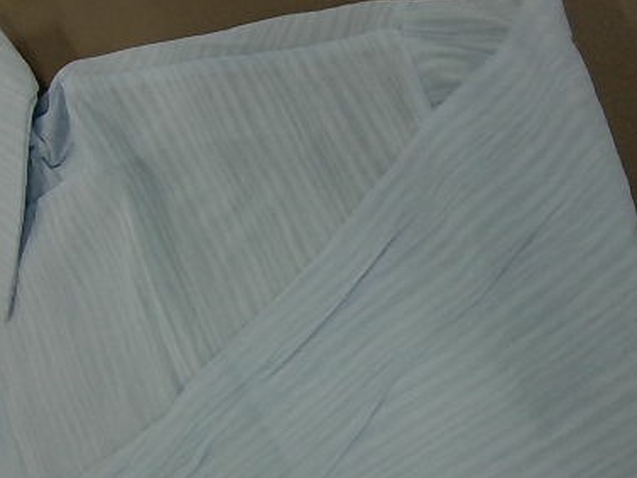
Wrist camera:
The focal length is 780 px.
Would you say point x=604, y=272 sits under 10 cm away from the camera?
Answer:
No
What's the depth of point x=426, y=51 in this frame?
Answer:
25.9 cm
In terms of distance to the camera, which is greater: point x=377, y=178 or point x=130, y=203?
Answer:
Point x=130, y=203
